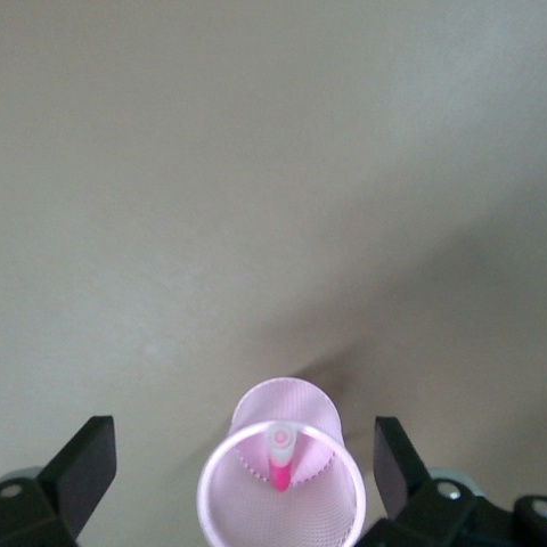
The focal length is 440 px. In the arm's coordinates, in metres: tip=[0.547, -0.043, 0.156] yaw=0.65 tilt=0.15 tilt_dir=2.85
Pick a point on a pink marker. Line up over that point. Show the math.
Pink marker: pixel (282, 433)
Going straight down, the gripper lands at: (280, 369)
Offset right in the picture ~ 0.007 m
Offset up in the picture ~ -0.023 m
Picture right, in the arm's axes = (cos(yaw), sin(yaw)) = (cos(0.65), sin(0.65)) = (0.796, 0.605)
Picture up, in the arm's axes = (-sin(yaw), cos(yaw)) = (-0.605, 0.796)
Move = offset right * picture right + offset up * picture up = 0.007 * (0.796, 0.605) + (-0.023) * (-0.605, 0.796) = (0.019, -0.014) m
New position = tip + move = (0.547, -0.043) + (0.019, -0.014) = (0.566, -0.057) m
Distance to move = sqrt(0.019**2 + (-0.014)**2) = 0.024 m
Already lined up (within 0.02 m)? 0.024 >= 0.02, so no
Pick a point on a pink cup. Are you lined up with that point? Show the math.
Pink cup: pixel (243, 512)
Going straight down, the gripper lands at: (280, 369)
Offset right in the picture ~ -0.024 m
Offset up in the picture ~ -0.089 m
Picture right, in the arm's axes = (cos(yaw), sin(yaw)) = (cos(0.65), sin(0.65)) = (0.796, 0.605)
Picture up, in the arm's axes = (-sin(yaw), cos(yaw)) = (-0.605, 0.796)
Move = offset right * picture right + offset up * picture up = -0.024 * (0.796, 0.605) + (-0.089) * (-0.605, 0.796) = (0.035, -0.085) m
New position = tip + move = (0.547, -0.043) + (0.035, -0.085) = (0.582, -0.128) m
Distance to move = sqrt(0.035**2 + (-0.085)**2) = 0.092 m
Lined up (within 0.02 m)? 0.092 >= 0.02, so no
